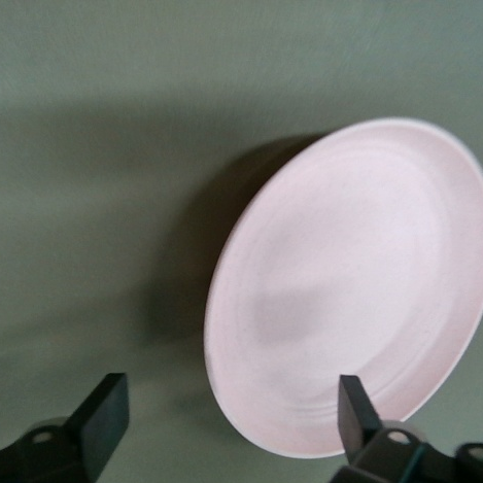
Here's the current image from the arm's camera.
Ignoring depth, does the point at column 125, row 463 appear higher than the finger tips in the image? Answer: No.
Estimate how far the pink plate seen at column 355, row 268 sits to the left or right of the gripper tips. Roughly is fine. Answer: 0.07 m to the right, more or less.
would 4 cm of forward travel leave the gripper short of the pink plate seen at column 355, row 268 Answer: yes
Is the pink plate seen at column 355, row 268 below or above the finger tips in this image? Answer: In the image, the pink plate seen at column 355, row 268 is above the finger tips.
